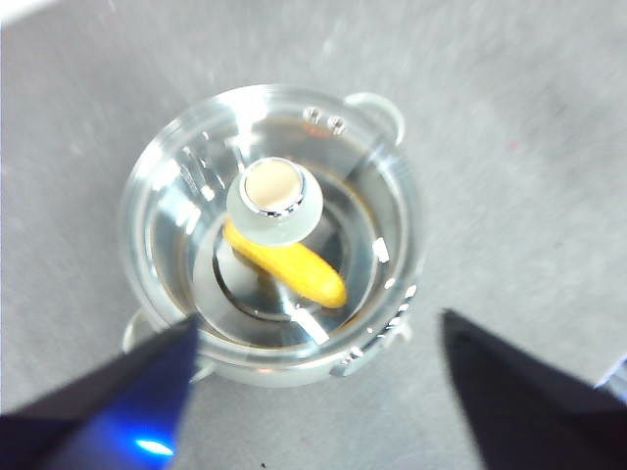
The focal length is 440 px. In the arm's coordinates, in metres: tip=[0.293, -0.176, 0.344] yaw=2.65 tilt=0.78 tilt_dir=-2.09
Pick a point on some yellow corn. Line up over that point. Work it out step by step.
Yellow corn: at (310, 276)
Spot straight below the gripper: (314, 401)
Offset right in the image ≈ -0.005 m
Offset up in the image ≈ 0.097 m
Image right, in the arm's axes = (cos(yaw), sin(yaw)) = (cos(2.65), sin(2.65)) = (-0.882, 0.472)
Image up, in the arm's axes = (-sin(yaw), cos(yaw)) = (-0.472, -0.882)
Move = offset right × image right + offset up × image up = -0.005 × (-0.882, 0.472) + 0.097 × (-0.472, -0.882) = (-0.041, -0.088) m
Goal = tip + move = (0.293, -0.176) + (-0.041, -0.088) = (0.252, -0.264) m
Length of the move = √((-0.041)² + (-0.088)²) = 0.097 m
Lined up already (within 0.02 m)? 0.097 ≥ 0.02, so no
